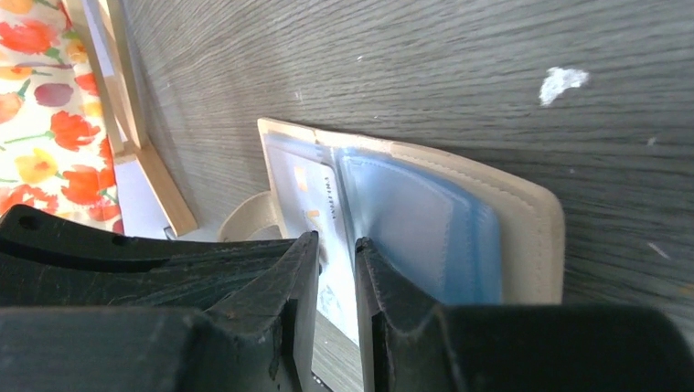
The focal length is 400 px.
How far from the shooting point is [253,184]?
24.3 cm

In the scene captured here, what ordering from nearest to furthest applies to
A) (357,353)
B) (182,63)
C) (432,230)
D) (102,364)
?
(102,364)
(432,230)
(357,353)
(182,63)

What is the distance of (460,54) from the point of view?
95mm

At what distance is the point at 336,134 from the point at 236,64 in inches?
3.44

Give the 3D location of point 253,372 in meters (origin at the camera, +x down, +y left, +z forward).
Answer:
(0.023, 0.012, 0.052)

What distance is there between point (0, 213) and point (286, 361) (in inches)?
14.53

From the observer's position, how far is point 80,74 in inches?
13.02

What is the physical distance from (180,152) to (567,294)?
35.3 cm

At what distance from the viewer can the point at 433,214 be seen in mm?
112

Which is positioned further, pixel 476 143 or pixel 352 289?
pixel 352 289

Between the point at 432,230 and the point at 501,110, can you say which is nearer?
the point at 501,110

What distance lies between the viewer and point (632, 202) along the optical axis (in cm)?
7.6

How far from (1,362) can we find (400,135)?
0.348 ft

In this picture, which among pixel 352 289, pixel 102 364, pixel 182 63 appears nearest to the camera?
pixel 102 364

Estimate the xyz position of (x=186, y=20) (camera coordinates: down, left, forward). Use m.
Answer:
(-0.105, 0.096, 0.234)

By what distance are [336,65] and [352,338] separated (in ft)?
0.416

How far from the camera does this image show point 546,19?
0.252 ft

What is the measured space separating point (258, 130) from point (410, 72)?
0.117 metres

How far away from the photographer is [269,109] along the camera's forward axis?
0.188 m

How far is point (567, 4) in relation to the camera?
0.073m

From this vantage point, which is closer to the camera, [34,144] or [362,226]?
[362,226]

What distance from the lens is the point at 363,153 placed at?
0.134m

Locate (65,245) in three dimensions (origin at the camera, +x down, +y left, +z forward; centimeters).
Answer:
(1.9, 10.8, 15.0)
